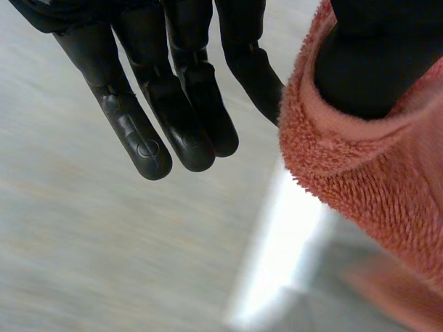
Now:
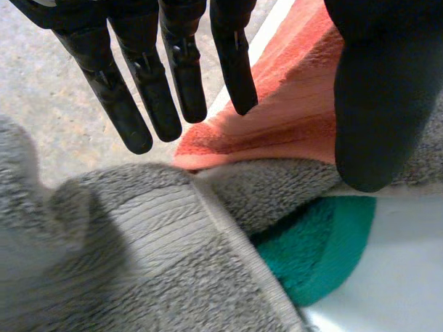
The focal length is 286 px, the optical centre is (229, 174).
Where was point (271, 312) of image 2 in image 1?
out of view
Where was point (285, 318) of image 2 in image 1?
out of view
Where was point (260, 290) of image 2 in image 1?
out of view
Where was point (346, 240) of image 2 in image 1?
out of view
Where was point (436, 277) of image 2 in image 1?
out of view
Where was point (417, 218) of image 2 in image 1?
out of view
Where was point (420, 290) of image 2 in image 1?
out of view
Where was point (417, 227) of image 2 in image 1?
out of view
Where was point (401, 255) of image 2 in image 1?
out of view
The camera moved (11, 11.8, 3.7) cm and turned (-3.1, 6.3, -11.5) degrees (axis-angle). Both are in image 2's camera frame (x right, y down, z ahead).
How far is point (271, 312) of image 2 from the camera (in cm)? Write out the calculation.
Match in image 1: out of view, so can't triangulate
Depth by eye ≈ 11.4 cm
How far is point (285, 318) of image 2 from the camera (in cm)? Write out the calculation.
Match in image 1: out of view, so can't triangulate
Depth by eye ≈ 11.4 cm
